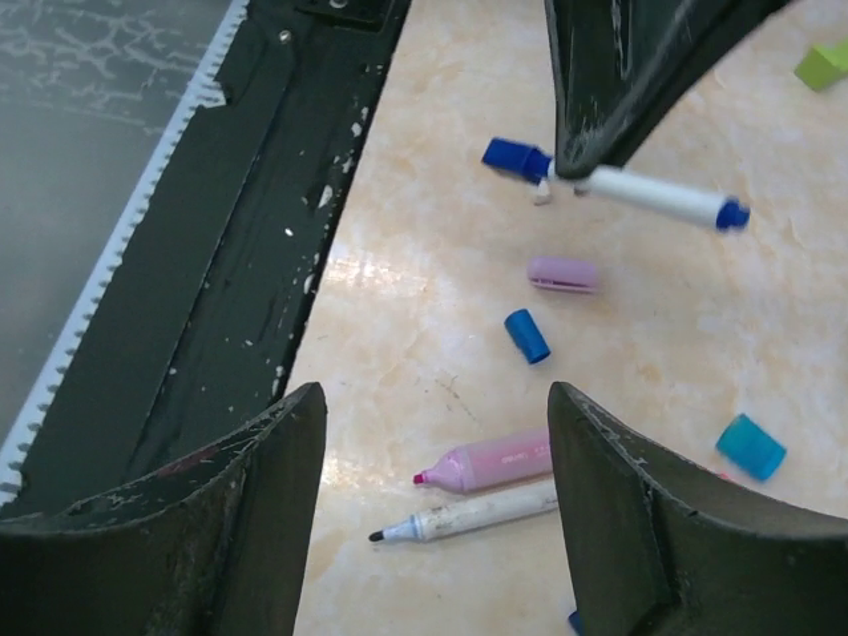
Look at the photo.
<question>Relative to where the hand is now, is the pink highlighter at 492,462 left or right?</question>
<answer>right</answer>
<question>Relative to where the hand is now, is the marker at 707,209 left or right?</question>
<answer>right</answer>
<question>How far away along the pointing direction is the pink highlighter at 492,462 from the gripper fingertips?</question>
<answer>about 2.4 in</answer>
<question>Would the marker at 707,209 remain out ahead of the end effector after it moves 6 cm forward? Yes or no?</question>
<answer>no</answer>
